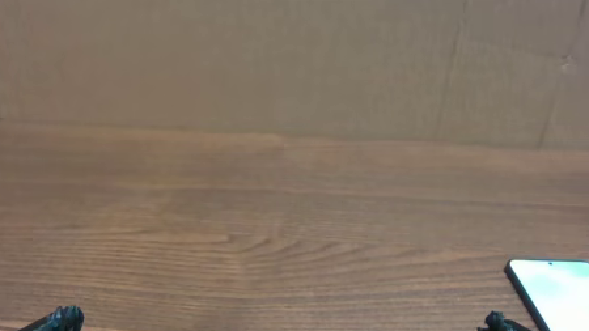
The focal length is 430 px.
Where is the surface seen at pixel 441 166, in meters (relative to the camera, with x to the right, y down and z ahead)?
(0.184, 0.002, 0.537)

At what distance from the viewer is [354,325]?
1.020 ft

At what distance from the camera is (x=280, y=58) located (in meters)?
0.581

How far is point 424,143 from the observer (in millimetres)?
602

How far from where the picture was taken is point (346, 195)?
47.2 centimetres

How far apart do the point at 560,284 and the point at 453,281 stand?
0.083 m

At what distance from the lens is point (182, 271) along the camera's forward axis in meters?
0.358

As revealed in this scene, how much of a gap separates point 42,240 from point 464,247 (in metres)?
0.396

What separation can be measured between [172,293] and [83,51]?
16.52 inches

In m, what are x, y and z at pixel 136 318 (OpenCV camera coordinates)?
(-0.119, 0.115, 0.311)

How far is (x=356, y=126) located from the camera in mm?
618

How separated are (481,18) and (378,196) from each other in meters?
0.269

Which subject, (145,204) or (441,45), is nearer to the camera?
(145,204)

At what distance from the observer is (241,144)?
59.0 centimetres

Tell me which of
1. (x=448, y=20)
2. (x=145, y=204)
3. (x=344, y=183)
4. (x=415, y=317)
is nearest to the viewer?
(x=415, y=317)

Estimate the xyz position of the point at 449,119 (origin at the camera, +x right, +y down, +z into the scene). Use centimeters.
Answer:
(21.7, -6.4, 60.5)

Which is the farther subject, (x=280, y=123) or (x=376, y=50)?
(x=280, y=123)

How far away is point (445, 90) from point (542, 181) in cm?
16.9

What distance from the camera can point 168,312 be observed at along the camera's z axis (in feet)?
1.046

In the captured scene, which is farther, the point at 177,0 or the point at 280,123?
the point at 280,123

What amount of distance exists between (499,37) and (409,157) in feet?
0.624

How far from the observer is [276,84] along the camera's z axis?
0.597 meters

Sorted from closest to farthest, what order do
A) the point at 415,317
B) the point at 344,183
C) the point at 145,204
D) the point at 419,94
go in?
the point at 415,317
the point at 145,204
the point at 344,183
the point at 419,94
